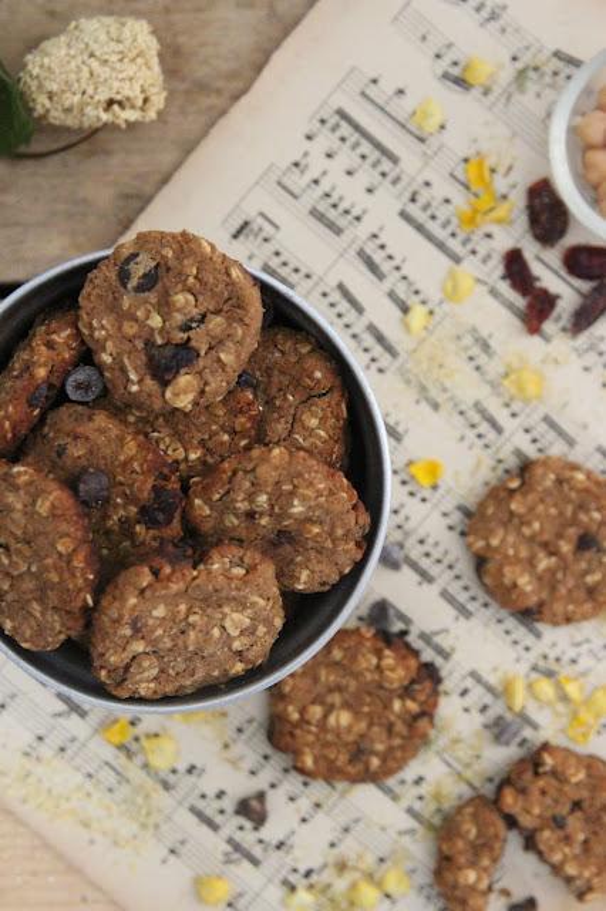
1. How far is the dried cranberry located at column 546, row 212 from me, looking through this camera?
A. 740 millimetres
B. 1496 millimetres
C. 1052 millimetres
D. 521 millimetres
D
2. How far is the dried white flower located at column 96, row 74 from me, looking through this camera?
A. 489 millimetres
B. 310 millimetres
A
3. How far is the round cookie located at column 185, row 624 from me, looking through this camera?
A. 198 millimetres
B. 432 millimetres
B
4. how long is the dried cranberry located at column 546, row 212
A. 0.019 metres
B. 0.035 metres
A
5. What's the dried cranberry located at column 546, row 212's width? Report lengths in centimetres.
1.2 centimetres
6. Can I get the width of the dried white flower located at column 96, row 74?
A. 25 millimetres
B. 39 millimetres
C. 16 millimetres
B
